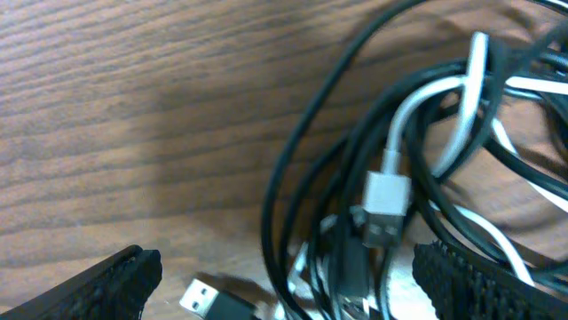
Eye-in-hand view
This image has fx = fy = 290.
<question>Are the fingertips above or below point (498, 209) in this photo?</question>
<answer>below</answer>
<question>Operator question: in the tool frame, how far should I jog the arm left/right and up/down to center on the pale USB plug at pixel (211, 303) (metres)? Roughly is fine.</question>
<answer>left 0.03, then down 0.04</answer>
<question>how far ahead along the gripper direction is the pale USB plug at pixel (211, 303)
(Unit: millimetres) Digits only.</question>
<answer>12</answer>
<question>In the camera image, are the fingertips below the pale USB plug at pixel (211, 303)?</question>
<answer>no</answer>
